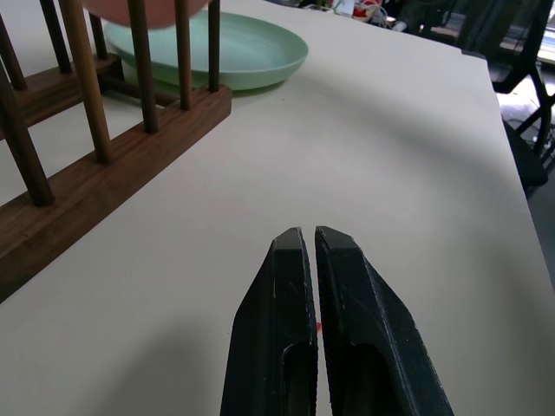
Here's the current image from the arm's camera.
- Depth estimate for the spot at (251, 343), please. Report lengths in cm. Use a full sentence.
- From the lens, the spot at (251, 343) is about 6.2 cm away.
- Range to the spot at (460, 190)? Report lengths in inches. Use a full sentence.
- Along the camera's viewing axis, the spot at (460, 190) is 9.5 in out.
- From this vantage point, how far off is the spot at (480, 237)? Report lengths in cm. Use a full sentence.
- The spot at (480, 237) sits 20.6 cm from the camera.
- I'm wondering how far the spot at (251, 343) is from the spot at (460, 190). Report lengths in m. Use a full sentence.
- distance from the spot at (460, 190) to the spot at (251, 343) is roughly 0.227 m
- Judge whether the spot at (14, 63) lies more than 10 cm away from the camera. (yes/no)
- Yes
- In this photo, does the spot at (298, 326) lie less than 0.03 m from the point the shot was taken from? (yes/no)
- No
